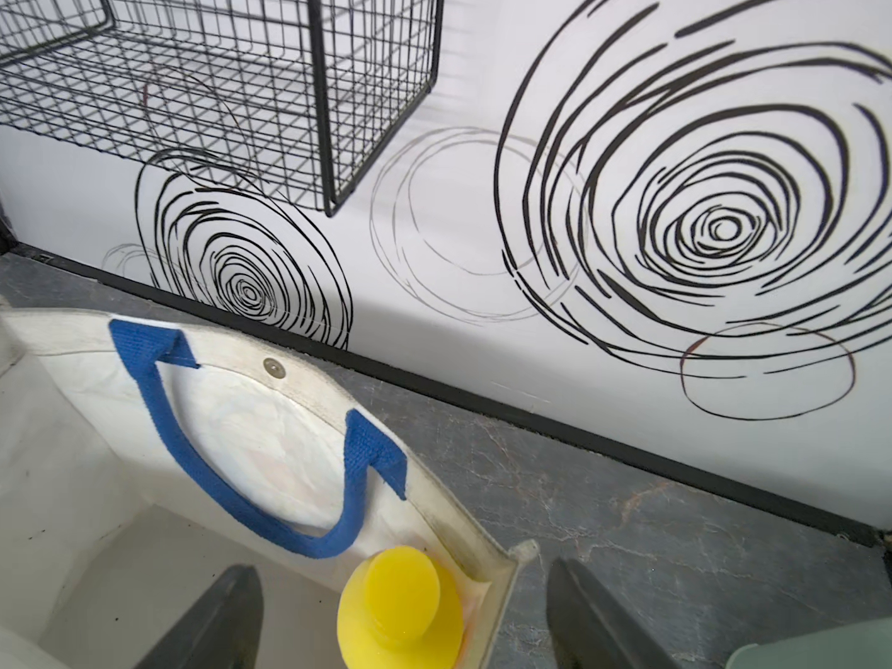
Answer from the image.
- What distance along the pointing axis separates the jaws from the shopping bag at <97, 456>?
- around 7.1 inches
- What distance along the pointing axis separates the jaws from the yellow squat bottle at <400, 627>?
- around 1.0 inches
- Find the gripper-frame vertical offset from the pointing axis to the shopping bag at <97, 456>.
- 4.9 inches down
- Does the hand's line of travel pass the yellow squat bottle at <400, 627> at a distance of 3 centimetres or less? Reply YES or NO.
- NO
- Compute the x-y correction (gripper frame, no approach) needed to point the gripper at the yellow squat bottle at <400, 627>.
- 0.1 inches left, 2.3 inches down
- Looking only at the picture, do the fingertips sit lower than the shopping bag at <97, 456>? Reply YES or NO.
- YES
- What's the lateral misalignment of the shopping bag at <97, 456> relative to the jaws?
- 9.0 inches left
